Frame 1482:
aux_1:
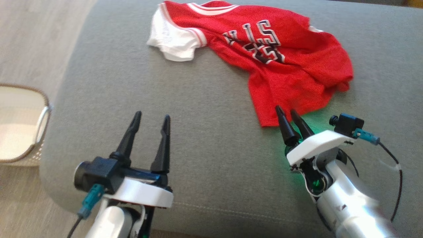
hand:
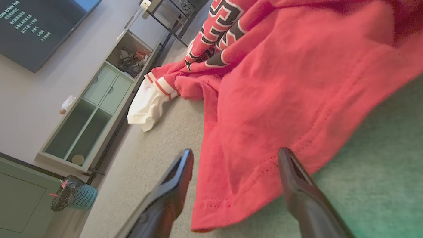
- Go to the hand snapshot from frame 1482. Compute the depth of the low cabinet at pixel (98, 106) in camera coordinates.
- I'd estimate 202.2 centimetres.
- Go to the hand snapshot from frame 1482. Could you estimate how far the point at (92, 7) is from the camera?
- About 254.0 centimetres.
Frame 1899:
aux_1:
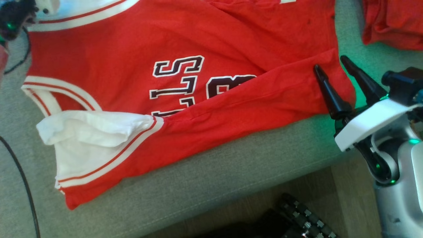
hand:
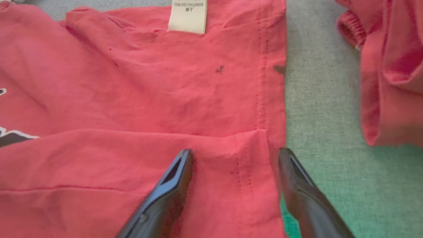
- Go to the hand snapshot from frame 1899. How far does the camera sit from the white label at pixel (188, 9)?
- The depth is 16.2 centimetres.
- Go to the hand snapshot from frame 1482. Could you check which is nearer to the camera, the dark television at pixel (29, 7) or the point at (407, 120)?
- The point at (407, 120) is in front.
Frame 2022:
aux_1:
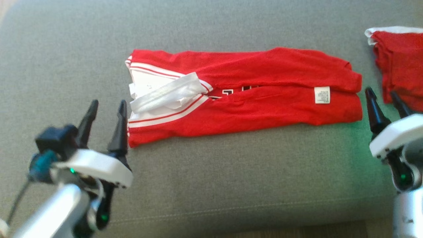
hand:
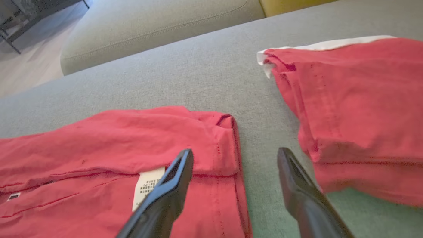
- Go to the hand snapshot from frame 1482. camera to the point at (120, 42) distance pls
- Around 254.1 centimetres.
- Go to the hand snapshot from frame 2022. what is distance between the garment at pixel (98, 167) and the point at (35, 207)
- Best guess: 7.2 centimetres.
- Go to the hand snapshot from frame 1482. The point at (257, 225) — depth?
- Close to 10.8 centimetres.
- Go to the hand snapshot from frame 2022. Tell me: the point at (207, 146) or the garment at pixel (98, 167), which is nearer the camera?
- It's the point at (207, 146).
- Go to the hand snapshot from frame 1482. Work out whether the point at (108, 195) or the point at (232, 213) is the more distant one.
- The point at (108, 195) lies farther out.
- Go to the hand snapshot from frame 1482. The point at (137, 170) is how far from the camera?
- It's 29.9 centimetres away.
